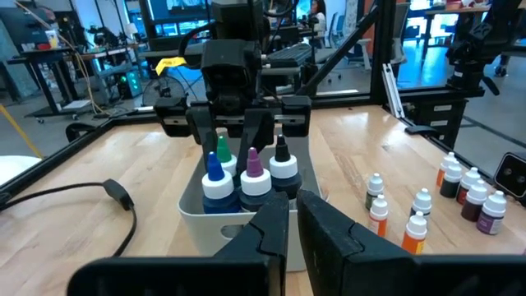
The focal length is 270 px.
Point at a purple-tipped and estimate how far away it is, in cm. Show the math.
Position in the image: (255, 168)
Endpoints: (255, 148), (255, 177)
Size in the image = 177 - 148 = 29 px
Real size ≈ 2.6 cm
Distance = focal length · real size / size in the image = 270 · 2.6 / 29 = 24.2 cm
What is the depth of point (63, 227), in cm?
35.3
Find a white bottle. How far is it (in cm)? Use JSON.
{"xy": [379, 212], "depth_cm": 28.8}
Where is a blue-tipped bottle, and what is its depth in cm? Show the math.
Position in the image: (222, 196)
Endpoints: (202, 184), (233, 181)
Size in the image = √((233 - 202)² + (184 - 181)²) = 31 px
Real size ≈ 2.8 cm
Distance = focal length · real size / size in the image = 270 · 2.8 / 31 = 24.4 cm
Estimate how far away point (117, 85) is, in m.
3.920
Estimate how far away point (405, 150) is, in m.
0.472
